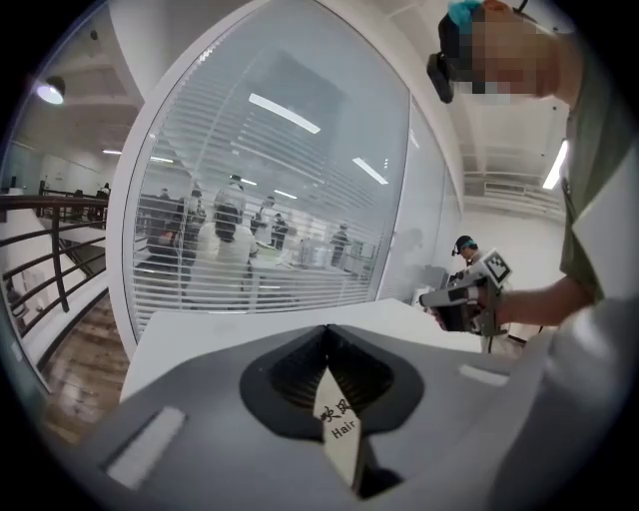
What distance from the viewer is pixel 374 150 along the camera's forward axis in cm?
50.8

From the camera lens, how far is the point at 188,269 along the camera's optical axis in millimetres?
264

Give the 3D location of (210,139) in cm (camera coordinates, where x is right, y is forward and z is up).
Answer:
(-22.9, 22.6, 24.1)

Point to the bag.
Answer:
(338, 424)

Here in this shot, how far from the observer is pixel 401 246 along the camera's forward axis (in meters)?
0.762

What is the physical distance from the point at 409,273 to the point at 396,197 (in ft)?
1.755

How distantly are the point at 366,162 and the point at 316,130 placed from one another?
0.234 metres

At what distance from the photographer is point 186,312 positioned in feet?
0.843

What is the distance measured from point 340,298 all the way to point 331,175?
0.436m

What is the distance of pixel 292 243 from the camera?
405 mm

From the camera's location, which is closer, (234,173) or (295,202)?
(234,173)

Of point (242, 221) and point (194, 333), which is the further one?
point (242, 221)

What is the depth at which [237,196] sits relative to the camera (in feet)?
0.979

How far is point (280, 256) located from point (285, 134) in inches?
12.64

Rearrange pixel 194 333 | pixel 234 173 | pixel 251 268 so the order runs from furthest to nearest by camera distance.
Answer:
1. pixel 251 268
2. pixel 234 173
3. pixel 194 333

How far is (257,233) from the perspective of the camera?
0.345 metres

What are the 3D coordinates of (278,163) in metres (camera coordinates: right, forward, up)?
(-0.103, 0.330, 0.225)

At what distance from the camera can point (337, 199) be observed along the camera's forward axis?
466 mm
